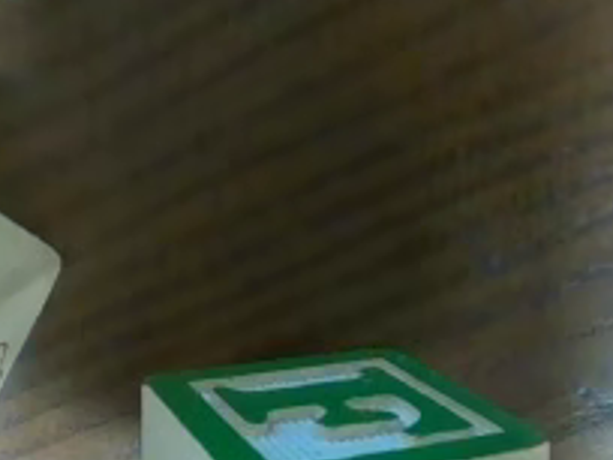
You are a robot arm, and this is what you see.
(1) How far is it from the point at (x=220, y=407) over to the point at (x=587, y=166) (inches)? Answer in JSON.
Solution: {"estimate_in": 1.8}
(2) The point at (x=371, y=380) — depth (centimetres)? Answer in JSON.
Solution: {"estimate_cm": 10.5}
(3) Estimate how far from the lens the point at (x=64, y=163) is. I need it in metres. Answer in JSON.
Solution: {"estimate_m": 0.114}
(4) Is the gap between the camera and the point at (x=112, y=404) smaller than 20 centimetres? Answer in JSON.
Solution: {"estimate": true}
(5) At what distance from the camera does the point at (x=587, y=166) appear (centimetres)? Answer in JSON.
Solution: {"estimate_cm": 10.8}
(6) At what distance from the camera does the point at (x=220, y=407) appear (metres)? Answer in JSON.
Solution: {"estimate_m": 0.098}
